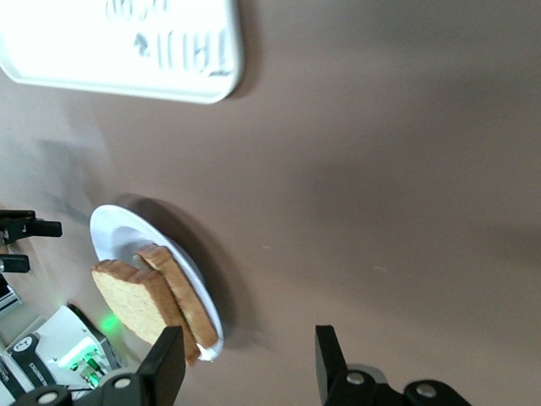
Operator: From the camera, how far is the surface at [145, 141] (m)?
Robot: 0.371 m
Operator: Check: the surface at [1, 40] nearer than 0.2 m to camera? Write 1 for yes and 0 for no.
Robot: 0
Operator: Find the depth of the surface at [27, 176]. (Unit: m)
Robot: 0.644 m
Operator: Depth of the surface at [381, 219] from the viewer (m)?
Robot: 0.248 m
Operator: Now determine: the surface at [405, 259] or the surface at [297, 229], which is farther from the camera?
Robot: the surface at [297, 229]
Operator: How far apart are the surface at [381, 219] and the surface at [405, 259] in real space, point to point (m)?
Robot: 0.032 m
Operator: Determine the distance from the surface at [27, 176] to the surface at [1, 40]. (Unit: m)
Robot: 0.258 m
